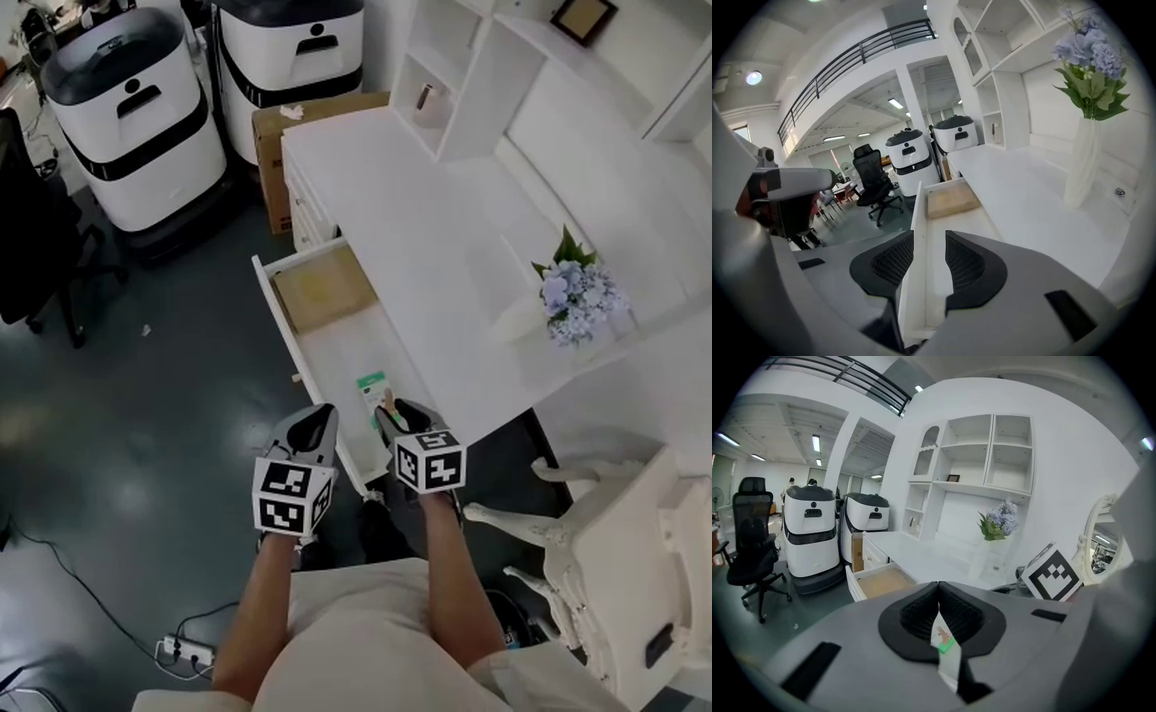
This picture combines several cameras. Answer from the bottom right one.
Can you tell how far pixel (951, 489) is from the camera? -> Estimated at 87.3 centimetres.
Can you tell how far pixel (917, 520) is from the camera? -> Estimated at 99.0 centimetres.
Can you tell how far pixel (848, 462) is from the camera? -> Estimated at 316.8 centimetres.
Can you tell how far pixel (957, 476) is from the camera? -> Estimated at 91.2 centimetres.
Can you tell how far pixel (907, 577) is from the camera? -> Estimated at 51.7 centimetres.
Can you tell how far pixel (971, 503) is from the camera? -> Estimated at 88.5 centimetres.
